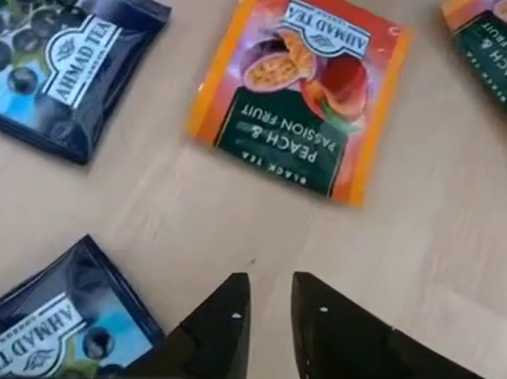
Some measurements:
Checking: how far is the orange tea sachet at pixel (x=298, y=87) from my camera right now? Roughly is fine.
Answer:
15 cm
Should the end effector go left or right so it's aligned with the orange tea sachet at pixel (x=298, y=87)?
Answer:
Right
Give the vertical distance between the gripper's pointing direction and the orange tea sachet at pixel (x=298, y=87) in the hand-mounted camera view. Roughly is fine.
Answer:
Up: 5 cm
